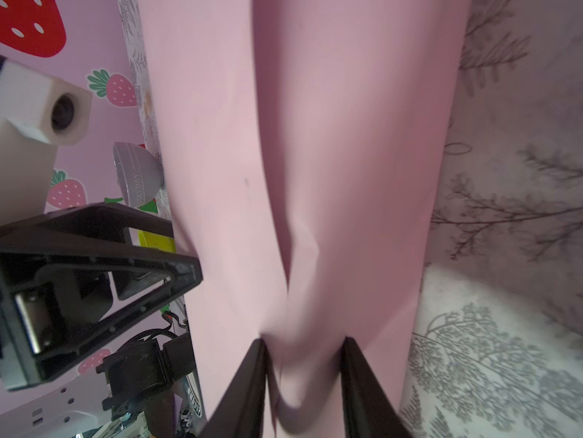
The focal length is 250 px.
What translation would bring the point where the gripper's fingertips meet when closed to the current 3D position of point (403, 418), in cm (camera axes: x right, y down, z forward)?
(6.3, 6.3, 5.0)

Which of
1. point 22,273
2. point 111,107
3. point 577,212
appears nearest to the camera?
point 577,212

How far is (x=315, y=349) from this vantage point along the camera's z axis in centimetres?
8.0

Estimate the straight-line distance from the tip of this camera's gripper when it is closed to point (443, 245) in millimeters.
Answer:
75

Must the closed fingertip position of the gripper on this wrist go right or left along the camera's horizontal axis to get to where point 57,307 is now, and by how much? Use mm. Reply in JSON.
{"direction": "left", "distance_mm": 114}

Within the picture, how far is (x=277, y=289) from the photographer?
0.079 meters

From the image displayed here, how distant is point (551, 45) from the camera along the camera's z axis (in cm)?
7.0

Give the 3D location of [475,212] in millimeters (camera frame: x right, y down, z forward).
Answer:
(74, -2, 94)

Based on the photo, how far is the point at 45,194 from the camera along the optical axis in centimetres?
15.2

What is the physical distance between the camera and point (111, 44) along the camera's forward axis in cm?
55.4

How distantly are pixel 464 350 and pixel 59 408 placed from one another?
462 mm

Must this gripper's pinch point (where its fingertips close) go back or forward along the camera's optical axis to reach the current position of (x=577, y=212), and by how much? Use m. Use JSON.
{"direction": "back", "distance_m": 0.023}

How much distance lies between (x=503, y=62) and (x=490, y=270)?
2.82 inches

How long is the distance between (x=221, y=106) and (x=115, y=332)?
12.6 cm

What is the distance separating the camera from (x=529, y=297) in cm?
8.6

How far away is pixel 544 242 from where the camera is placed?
0.263 ft

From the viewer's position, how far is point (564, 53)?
68mm

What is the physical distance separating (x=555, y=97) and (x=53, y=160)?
23.3 cm

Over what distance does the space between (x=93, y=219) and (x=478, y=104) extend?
224 mm

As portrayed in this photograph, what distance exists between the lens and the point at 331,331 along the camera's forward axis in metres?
0.082

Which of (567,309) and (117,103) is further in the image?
(117,103)

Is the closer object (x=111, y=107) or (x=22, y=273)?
(x=22, y=273)

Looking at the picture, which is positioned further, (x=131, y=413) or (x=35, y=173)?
(x=131, y=413)

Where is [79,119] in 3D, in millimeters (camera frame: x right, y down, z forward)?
(-126, -56, 153)

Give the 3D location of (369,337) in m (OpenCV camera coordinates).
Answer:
(0.032, 0.045, 0.100)

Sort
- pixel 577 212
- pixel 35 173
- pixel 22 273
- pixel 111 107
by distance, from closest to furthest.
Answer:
pixel 577 212 → pixel 22 273 → pixel 35 173 → pixel 111 107

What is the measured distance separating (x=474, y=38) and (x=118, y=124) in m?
0.702
